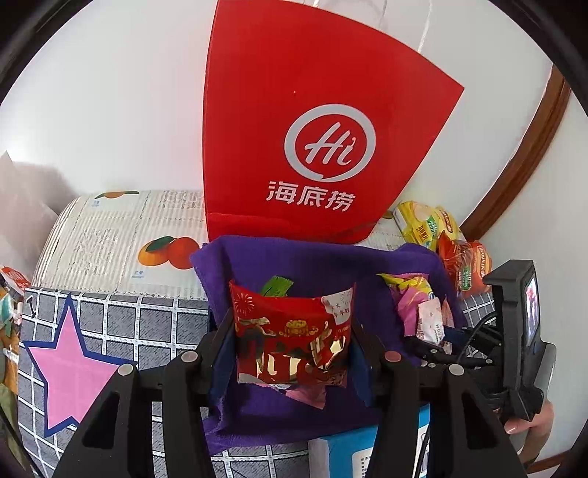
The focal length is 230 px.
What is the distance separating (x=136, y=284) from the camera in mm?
217

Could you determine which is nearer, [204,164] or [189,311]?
[204,164]

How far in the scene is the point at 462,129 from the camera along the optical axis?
0.283 meters

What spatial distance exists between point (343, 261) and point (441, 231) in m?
0.230

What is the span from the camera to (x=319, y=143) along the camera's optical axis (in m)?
0.179

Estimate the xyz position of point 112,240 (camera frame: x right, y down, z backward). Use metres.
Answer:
(-0.242, -0.020, -0.236)

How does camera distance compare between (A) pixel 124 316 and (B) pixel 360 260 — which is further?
(B) pixel 360 260

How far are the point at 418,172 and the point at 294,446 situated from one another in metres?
0.474

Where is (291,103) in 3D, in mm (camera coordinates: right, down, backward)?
(1, -117, -146)

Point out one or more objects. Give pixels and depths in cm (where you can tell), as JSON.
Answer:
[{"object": "small lit screen", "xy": [531, 313]}, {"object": "red packet", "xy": [294, 335], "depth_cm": 9.0}, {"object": "purple cloth", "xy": [323, 265], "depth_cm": 27.5}, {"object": "grid tablecloth", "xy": [121, 316], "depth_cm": 18.6}, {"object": "fruit-print mat", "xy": [121, 239], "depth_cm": 24.2}, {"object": "pink star", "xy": [70, 364]}]

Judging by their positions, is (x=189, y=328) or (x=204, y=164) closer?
(x=204, y=164)

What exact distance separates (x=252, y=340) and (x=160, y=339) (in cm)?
15.8

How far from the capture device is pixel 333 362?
0.089 meters

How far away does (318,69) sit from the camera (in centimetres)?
12.2

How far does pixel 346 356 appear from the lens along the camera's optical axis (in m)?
0.089

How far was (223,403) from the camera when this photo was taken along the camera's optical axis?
147 millimetres

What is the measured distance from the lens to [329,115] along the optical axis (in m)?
0.155

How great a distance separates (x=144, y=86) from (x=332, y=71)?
0.231 m
